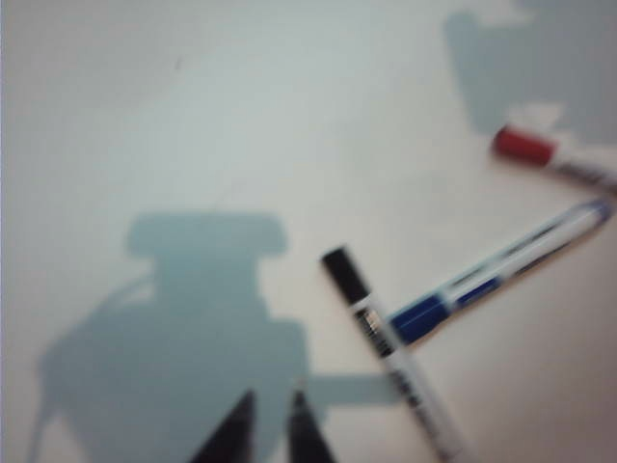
Treating the picture as a map oriented with south at the top, which is further south: the red marker at x=515, y=144 or the blue marker at x=480, y=280?
the red marker
To set a sponge in the same half of the image as the red marker at x=515, y=144, should the robot put it in the left or right half?
right
In an image editor, if I drag the red marker at x=515, y=144 horizontally until it overlaps the gripper, which direction, right or left, do I drag?
left
If you pan a magnifier downward starting at the photo's top edge, which of the blue marker at x=480, y=280 or the red marker at x=515, y=144 does it pass over first?
the red marker
Which side edge of the image, right or left, would the blue marker at x=480, y=280 reach first if pushed sideways along the shortest route out?
right
